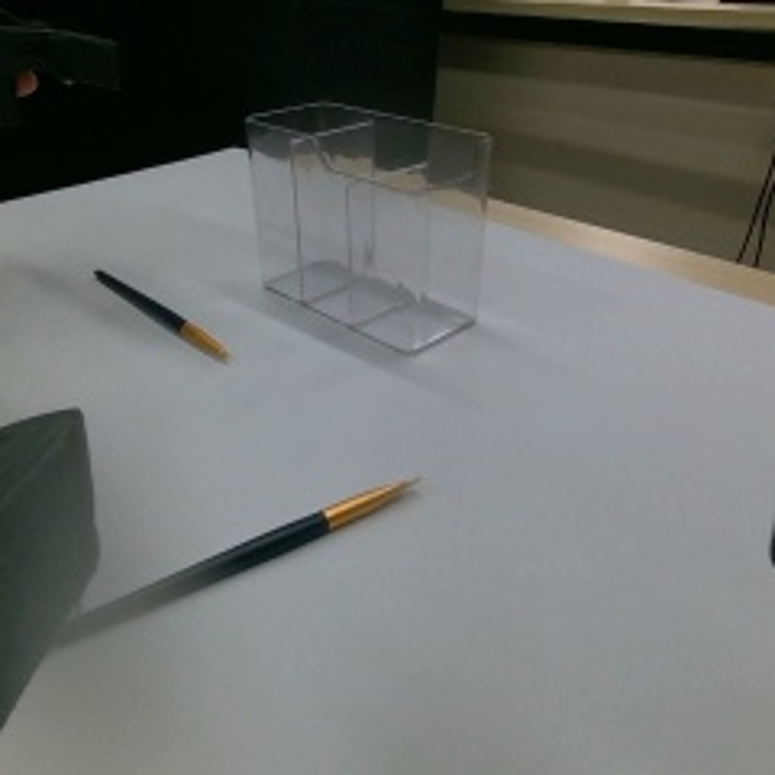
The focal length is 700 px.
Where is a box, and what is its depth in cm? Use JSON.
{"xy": [369, 227], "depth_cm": 33.6}
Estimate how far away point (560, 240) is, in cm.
53.7
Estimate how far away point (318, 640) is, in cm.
21.1
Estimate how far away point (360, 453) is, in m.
0.289
